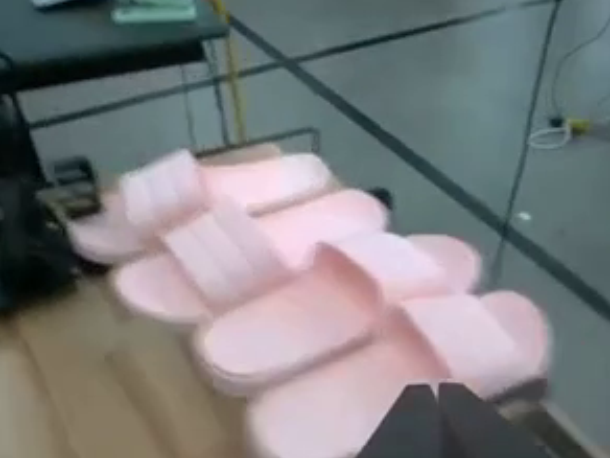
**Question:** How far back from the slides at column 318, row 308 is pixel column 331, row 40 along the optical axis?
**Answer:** 3.02 m

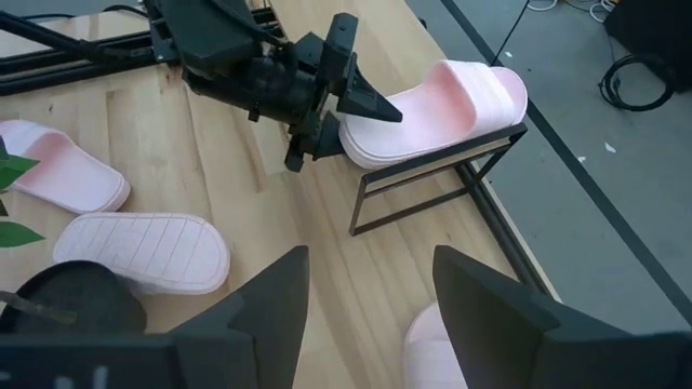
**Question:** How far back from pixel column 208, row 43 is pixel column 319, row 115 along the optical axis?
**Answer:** 0.10 m

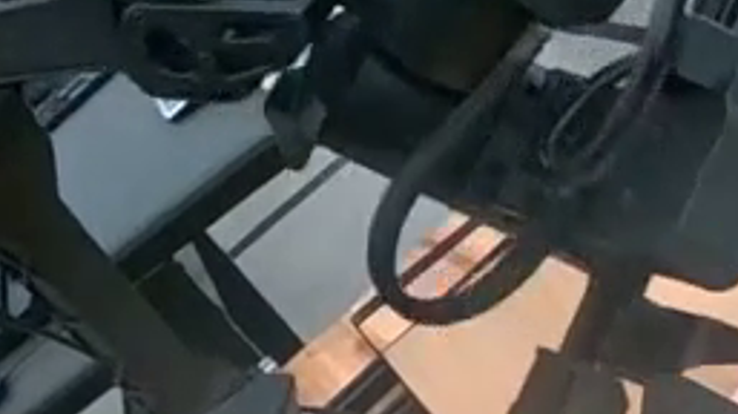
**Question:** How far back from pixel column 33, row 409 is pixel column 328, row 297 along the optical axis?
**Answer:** 1.58 m

